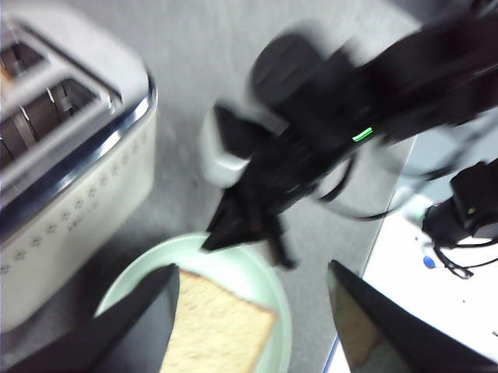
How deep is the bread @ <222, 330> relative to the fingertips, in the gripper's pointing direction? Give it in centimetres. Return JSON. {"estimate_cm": 15.9}
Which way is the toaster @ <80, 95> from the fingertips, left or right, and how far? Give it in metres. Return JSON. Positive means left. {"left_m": 0.149}
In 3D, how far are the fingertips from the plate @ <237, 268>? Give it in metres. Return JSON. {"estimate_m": 0.260}
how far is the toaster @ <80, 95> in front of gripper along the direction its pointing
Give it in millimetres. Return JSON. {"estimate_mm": 205}
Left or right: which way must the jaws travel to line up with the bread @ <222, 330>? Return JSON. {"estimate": "left"}
